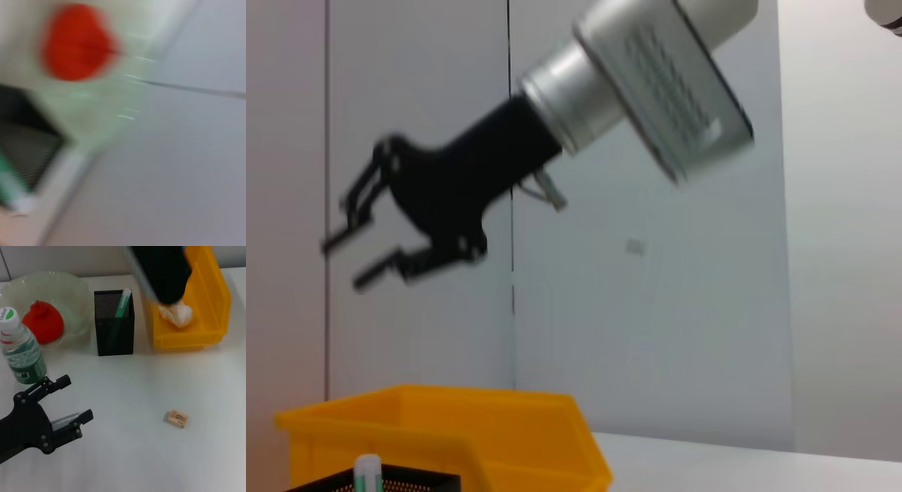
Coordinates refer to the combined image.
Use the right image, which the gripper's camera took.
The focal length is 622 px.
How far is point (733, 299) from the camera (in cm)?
82.6
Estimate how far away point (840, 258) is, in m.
1.446
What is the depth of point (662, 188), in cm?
86.9
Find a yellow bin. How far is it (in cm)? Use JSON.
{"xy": [431, 431], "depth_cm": 40.0}
